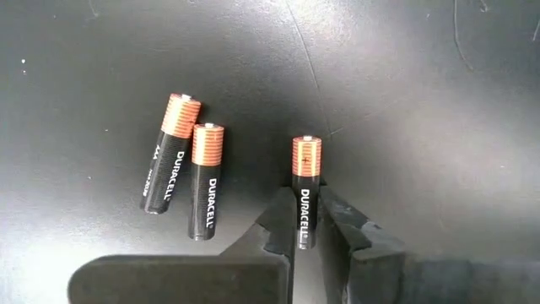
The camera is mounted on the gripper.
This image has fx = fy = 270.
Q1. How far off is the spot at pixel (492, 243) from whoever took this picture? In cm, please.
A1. approx. 13.1 centimetres

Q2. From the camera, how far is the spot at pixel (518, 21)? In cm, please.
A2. approx. 10.2 centimetres

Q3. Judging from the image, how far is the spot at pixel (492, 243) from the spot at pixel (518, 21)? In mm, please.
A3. approx. 99 millimetres

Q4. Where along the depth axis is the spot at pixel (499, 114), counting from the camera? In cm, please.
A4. approx. 11.4 centimetres

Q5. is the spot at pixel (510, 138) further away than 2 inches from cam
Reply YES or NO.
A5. YES

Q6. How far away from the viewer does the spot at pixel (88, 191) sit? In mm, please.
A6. approx. 112 millimetres

